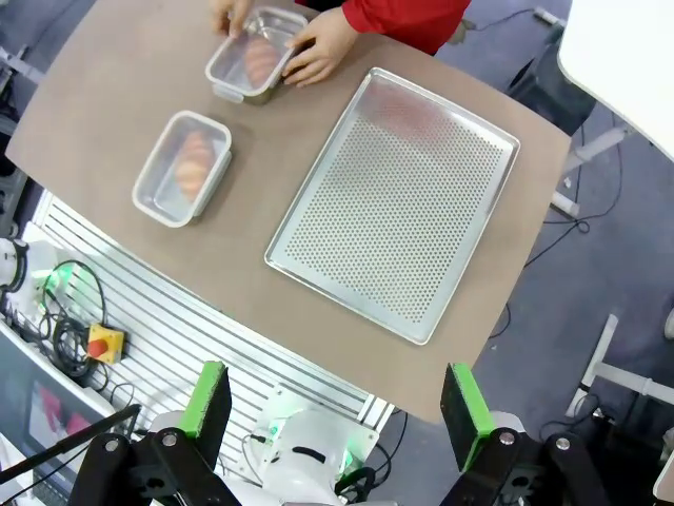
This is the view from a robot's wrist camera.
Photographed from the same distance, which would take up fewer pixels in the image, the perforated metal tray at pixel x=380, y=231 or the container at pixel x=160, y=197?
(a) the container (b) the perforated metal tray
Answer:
a
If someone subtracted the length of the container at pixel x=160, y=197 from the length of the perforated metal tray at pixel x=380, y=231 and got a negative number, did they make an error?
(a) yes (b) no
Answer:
a
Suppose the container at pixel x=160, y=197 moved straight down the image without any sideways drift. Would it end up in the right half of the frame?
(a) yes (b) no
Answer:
b
